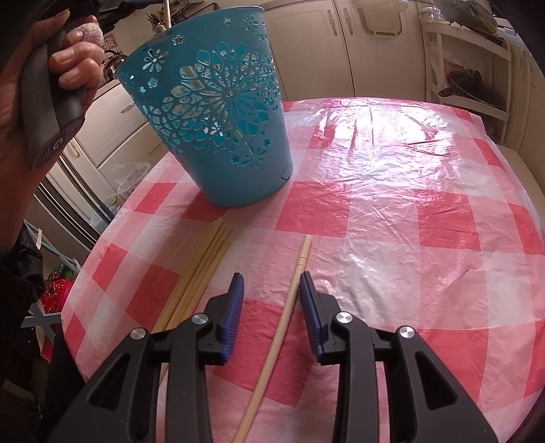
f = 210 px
> Say the depth of pixel (332, 166). Give it in inches. Return JSON.
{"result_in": 7.6}
> What's the distance to pixel (100, 226) from the camera position? Give it in inches. Return JSON.
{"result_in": 26.8}
> Range to pixel (447, 278)? Give it in inches. Return JSON.
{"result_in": 3.8}
> Give the depth of pixel (143, 206) relative to the camera. Give it in inches. Return JSON.
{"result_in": 10.0}
> Which has more distance from the camera: pixel (296, 354) or pixel (294, 246)? Return JSON.
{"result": "pixel (294, 246)"}
> Find the distance between pixel (311, 115) and the camera. Give it in inches. Return JSON.
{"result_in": 10.9}
> Find the distance between pixel (294, 246) and pixel (296, 354). Give it in inches. Return JSON.
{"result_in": 2.9}
